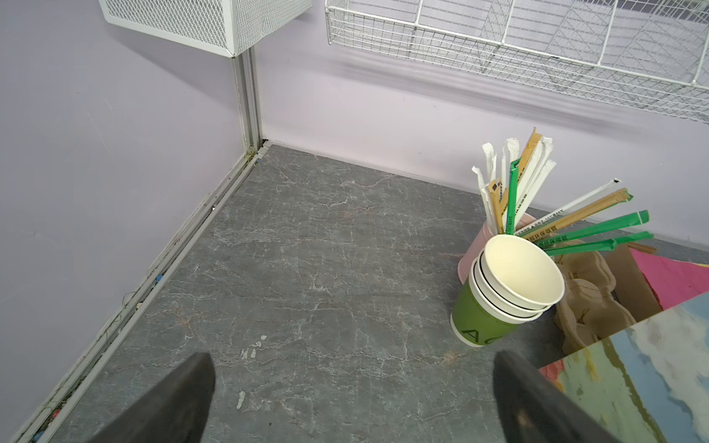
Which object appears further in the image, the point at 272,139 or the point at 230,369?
the point at 272,139

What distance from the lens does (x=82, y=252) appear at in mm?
350

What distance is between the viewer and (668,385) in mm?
236

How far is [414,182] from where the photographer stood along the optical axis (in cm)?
64.6

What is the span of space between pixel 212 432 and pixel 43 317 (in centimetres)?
23.3

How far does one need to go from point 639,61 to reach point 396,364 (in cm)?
59.2

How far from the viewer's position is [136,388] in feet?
1.073

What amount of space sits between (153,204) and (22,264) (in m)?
0.171

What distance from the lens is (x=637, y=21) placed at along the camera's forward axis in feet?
1.423

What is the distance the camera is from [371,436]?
13.01 inches

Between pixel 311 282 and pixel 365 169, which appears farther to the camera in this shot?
pixel 365 169

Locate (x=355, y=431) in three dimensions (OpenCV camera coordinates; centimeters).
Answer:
(0.0, 22.3, 33.2)

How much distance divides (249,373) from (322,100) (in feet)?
1.644

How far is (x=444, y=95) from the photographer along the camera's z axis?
1.839 ft

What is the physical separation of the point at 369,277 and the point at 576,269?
369 mm

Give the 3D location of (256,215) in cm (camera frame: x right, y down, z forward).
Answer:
(-18.1, -1.1, 51.8)

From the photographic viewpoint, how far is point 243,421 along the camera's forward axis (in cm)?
32.2

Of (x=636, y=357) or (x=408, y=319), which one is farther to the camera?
(x=408, y=319)

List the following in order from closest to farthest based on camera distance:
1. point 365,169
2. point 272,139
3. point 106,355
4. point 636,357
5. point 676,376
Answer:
point 676,376
point 636,357
point 106,355
point 365,169
point 272,139

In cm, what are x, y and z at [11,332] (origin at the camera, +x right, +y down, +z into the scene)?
(-36.3, 10.9, 29.5)

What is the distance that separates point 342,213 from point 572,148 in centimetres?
48.4

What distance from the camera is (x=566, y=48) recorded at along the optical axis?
0.468 m

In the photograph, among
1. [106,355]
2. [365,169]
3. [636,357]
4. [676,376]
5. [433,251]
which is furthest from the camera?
[365,169]
